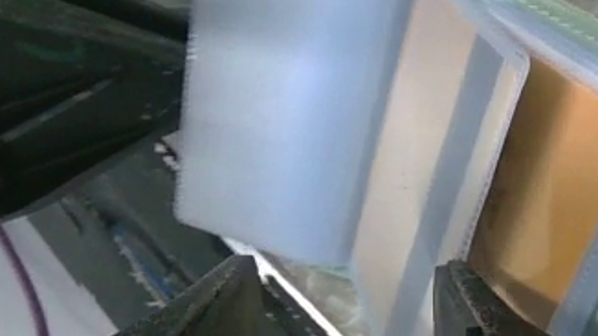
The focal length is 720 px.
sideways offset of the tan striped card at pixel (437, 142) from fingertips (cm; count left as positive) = -1.7
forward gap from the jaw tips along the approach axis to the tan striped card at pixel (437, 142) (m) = 0.025
